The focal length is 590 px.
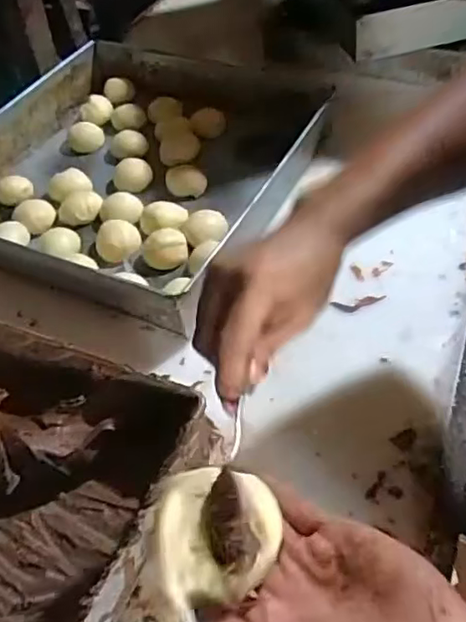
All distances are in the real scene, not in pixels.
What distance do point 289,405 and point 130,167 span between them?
39.4cm

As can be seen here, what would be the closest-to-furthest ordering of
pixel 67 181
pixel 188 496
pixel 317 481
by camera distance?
pixel 188 496
pixel 317 481
pixel 67 181

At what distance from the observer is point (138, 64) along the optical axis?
33.92 inches

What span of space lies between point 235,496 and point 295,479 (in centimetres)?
21.6

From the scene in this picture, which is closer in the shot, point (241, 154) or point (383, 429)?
point (383, 429)

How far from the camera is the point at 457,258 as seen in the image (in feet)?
2.061

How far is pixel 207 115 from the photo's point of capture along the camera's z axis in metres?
0.815

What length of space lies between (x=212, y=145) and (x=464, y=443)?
1.603 ft

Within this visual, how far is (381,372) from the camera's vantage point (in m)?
0.549

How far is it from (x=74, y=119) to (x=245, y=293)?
2.158 ft

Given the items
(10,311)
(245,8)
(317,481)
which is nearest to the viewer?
(317,481)

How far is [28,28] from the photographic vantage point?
1473mm

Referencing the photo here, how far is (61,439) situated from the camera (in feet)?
1.638

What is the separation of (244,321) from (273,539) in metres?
0.104

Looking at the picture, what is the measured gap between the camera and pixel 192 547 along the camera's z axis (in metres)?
0.278

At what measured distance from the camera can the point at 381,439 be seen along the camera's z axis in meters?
0.510

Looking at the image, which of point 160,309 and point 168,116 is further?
point 168,116

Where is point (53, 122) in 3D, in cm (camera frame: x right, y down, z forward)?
(-26.4, -28.0, 84.6)

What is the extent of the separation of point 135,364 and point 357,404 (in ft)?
0.737

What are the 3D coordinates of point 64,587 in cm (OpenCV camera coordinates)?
(-12.3, 20.0, 46.0)

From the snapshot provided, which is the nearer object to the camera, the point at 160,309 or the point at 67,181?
the point at 160,309

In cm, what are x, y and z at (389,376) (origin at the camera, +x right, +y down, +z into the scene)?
(14.5, 5.8, 54.7)

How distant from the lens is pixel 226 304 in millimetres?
324
